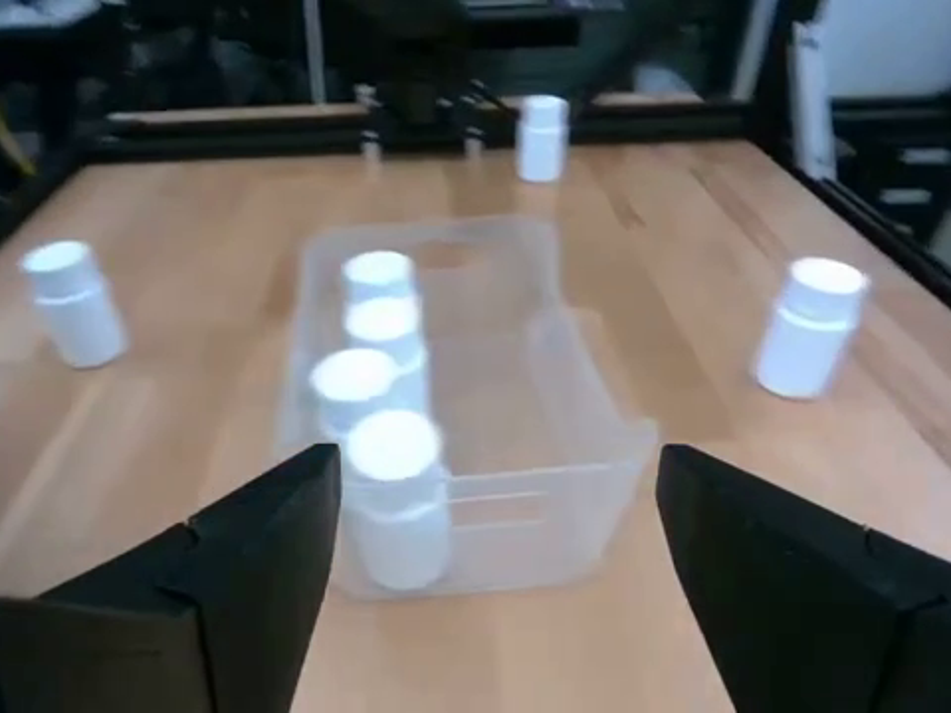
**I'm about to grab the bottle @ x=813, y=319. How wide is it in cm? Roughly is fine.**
around 4 cm

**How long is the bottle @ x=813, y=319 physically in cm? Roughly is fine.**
around 8 cm

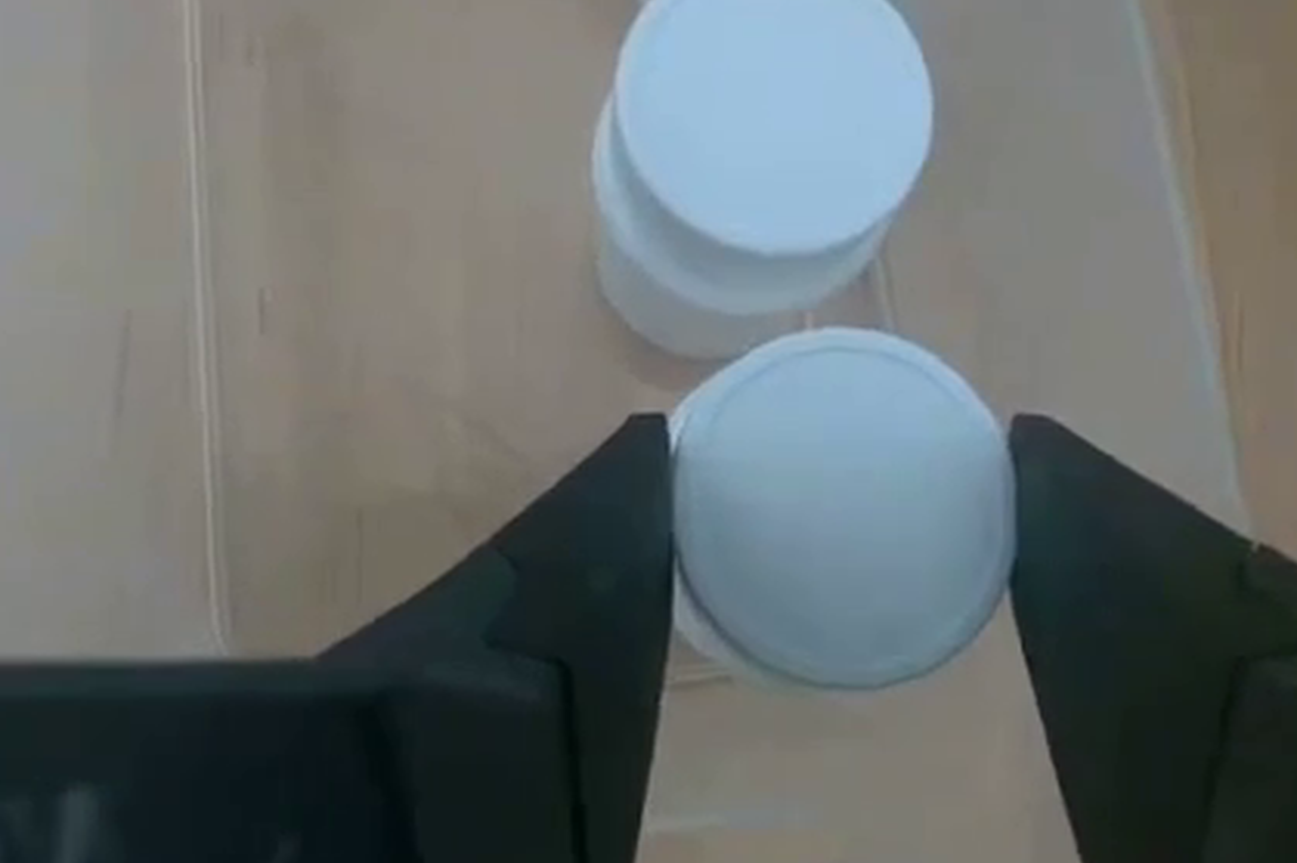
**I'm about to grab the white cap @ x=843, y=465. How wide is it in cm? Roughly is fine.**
around 3 cm

